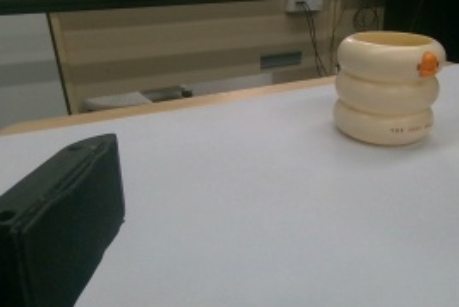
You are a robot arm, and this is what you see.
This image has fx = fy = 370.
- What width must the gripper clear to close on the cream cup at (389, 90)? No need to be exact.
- Approx. 96 mm.
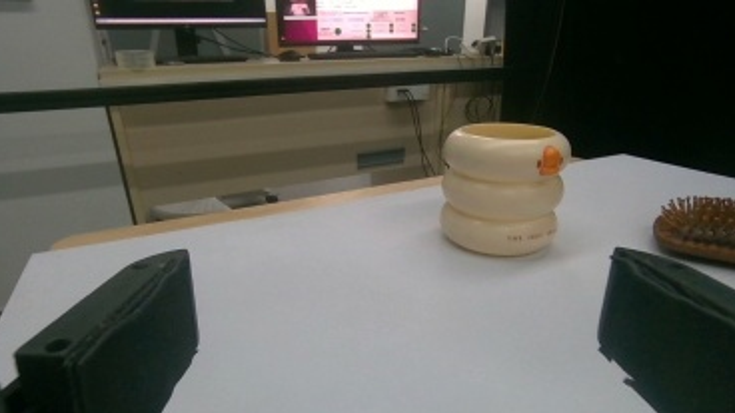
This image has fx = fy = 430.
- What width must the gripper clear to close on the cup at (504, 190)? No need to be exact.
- Approx. 98 mm.
